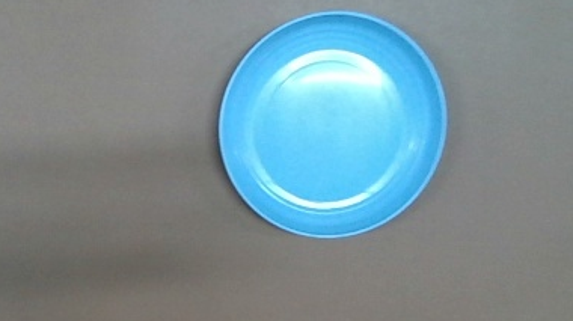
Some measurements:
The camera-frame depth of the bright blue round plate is 52.2 centimeters.
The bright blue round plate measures 19.7 centimeters across.
